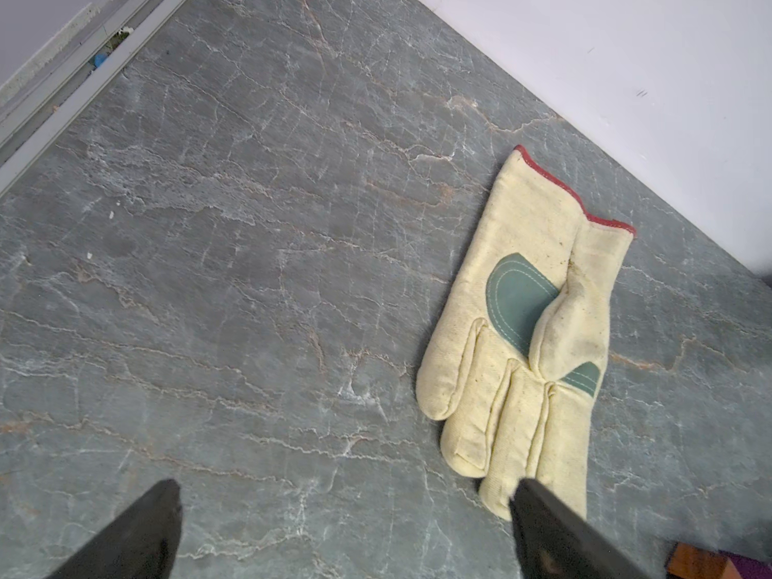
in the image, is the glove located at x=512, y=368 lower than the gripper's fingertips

No

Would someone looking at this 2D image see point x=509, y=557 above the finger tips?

No

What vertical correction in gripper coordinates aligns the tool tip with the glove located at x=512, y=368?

Down: 5.7 centimeters

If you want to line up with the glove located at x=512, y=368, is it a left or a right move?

Right

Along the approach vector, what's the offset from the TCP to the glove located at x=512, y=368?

13.1 centimeters

